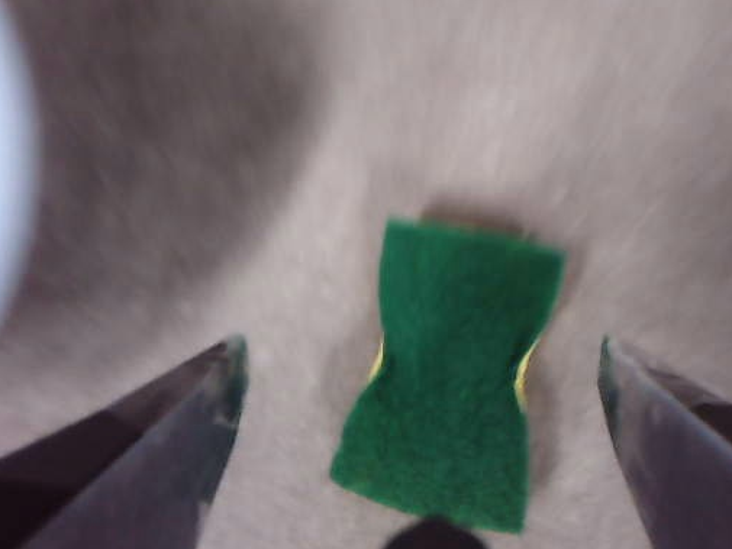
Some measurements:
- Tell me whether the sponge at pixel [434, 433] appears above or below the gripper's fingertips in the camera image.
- below
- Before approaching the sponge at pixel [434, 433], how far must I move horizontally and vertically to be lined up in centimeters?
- right: 0cm / down: 7cm
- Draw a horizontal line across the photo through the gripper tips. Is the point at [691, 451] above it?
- no
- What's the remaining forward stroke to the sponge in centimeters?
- 7cm
